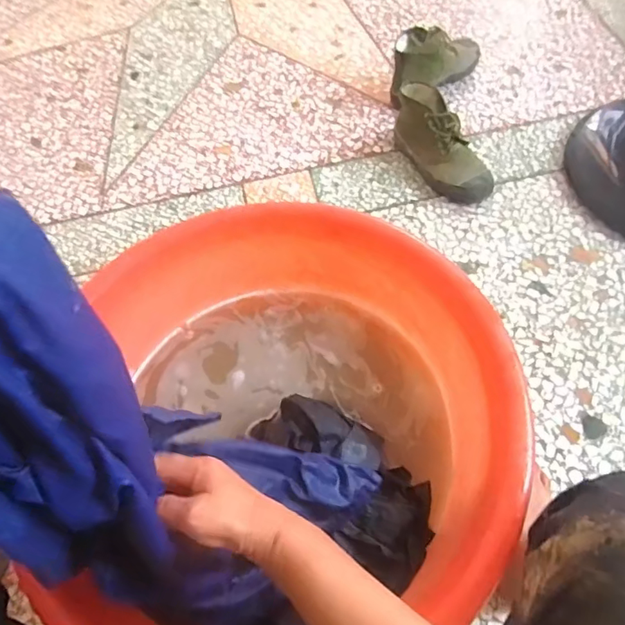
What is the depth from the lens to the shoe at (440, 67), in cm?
119.0
